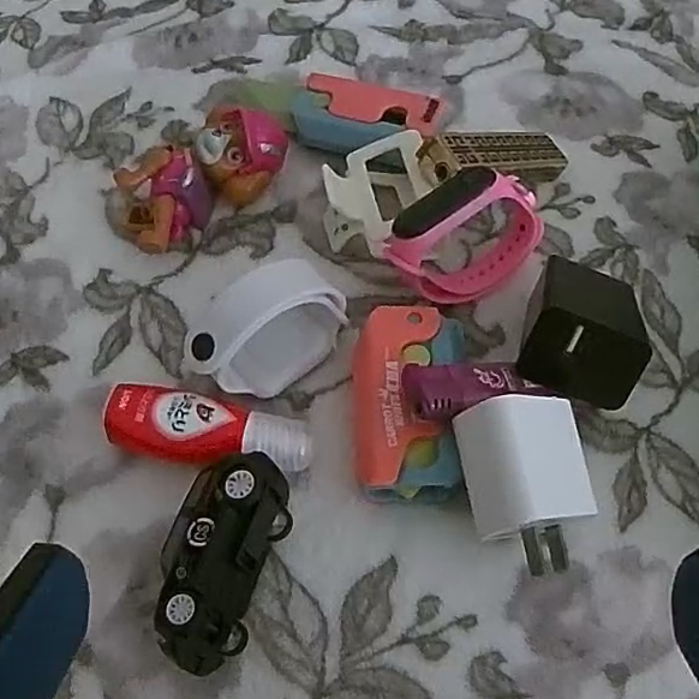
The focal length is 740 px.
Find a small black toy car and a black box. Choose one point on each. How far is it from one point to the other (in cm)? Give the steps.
Small black toy car: at (234, 515), depth ≈ 22.5 cm
Black box: at (589, 347), depth ≈ 24.7 cm
Gap in the image plane ≈ 12.9 cm
Depth gap = 24.7 − 22.5 = 2.2 cm
Straight-line distance = √(gap in the image plane² + depth gap²) = √(12.9² + 2.2²) = 13.1 cm
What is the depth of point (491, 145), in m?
0.303
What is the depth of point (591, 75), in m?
0.376
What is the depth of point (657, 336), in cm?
29.3
